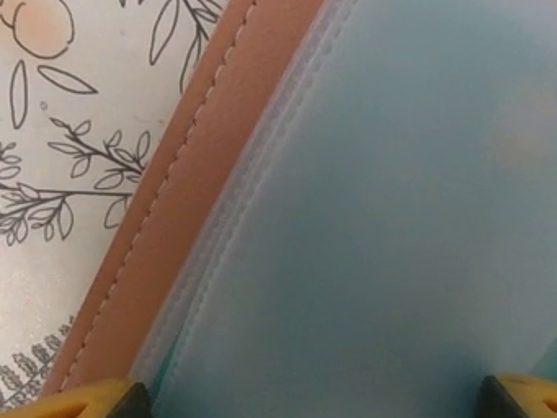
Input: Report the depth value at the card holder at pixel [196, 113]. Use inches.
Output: The card holder at pixel [196, 113] sits about 3.7in away.
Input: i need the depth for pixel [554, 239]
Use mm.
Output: Roughly 85mm from the viewpoint.
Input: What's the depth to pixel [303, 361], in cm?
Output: That's 9.1cm.
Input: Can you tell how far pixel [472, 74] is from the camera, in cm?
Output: 8.0cm or so.
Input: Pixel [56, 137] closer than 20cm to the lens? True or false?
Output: true
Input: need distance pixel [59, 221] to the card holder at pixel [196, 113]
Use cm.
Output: ~2.7cm
